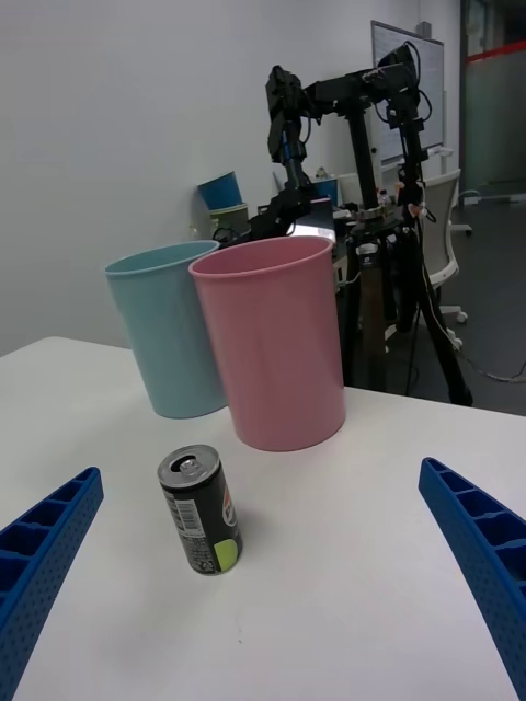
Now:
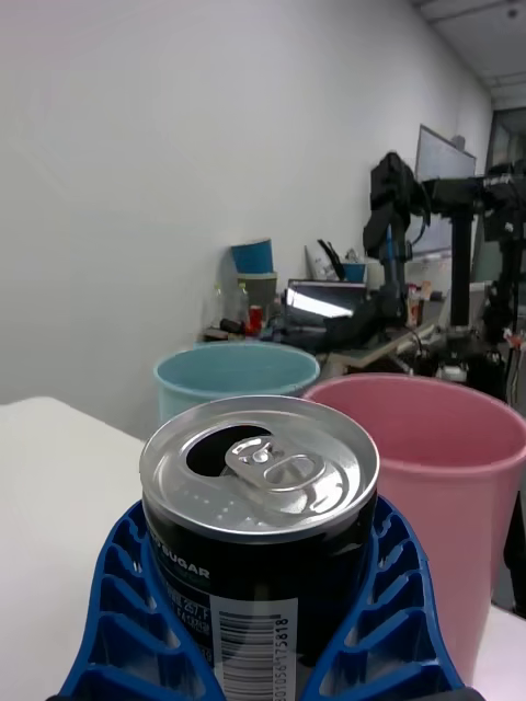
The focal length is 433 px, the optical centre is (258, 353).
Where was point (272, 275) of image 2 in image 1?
[241, 206]
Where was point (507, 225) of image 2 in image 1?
[391, 111]
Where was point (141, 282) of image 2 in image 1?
[120, 233]
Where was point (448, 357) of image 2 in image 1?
[363, 236]
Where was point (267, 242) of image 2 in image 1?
[231, 175]
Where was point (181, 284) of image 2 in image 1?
[157, 229]
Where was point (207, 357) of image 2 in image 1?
[147, 259]
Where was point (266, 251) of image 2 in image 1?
[232, 184]
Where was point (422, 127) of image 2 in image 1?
[374, 23]
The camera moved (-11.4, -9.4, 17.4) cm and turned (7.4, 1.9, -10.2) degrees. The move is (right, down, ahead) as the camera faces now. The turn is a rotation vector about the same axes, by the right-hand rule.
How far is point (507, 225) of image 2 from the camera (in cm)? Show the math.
Match in image 1: (391, 111)
Lens distortion: small
Without the rotation = (391, 111) rotated by (-7.4, -1.9, 10.2) degrees = (402, 205)
Disparity in x = 402 - 507 = -105 px
Pixels from centre = 402 - 258 = 144 px
Depth = (focal length * move right - pixels from centre * move ahead) / disparity = (433 * (-11.4) - 144 * 17.4) / (-105) = (-4936.2 - 2505.6) / (-105) = -7441.8 / (-105) = 70.9 cm
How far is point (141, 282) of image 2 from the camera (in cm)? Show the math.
Match in image 1: (120, 233)
Lens distortion: small
Without the rotation = (120, 233) rotated by (-7.4, -1.9, 10.2) degrees = (127, 267)
Disparity in y = 267 - 282 = -15 px
Pixels from centre = 267 - 353 = -86 px
Depth = (focal length * move down - pixels from centre * move ahead) / disparity = (433 * (-9.4) - (-86) * 17.4) / (-15) = (-4070.2 - (-1496.4)) / (-15) = -2573.8 / (-15) = 171.6 cm
